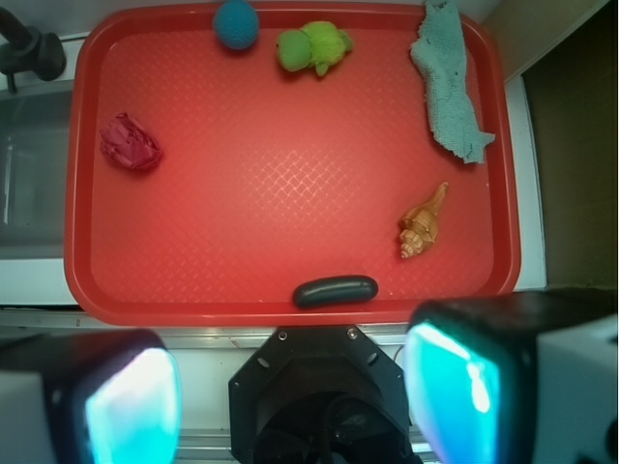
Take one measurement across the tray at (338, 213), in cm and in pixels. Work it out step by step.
True size ≈ 39.9 cm
Edges: (69, 163), (512, 163)
Size in pixels = 512 − 69 = 443 px
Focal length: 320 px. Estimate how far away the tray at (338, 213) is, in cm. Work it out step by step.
Depth = focal length × true size ÷ size in pixels = 320 × 39.9 ÷ 443 = 28.8 cm
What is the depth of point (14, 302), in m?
0.280
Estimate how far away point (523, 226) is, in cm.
29.5
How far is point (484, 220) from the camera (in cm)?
28.8
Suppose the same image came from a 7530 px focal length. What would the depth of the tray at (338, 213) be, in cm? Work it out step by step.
Depth = focal length × true size ÷ size in pixels = 7530 × 39.9 ÷ 443 = 678.2 cm
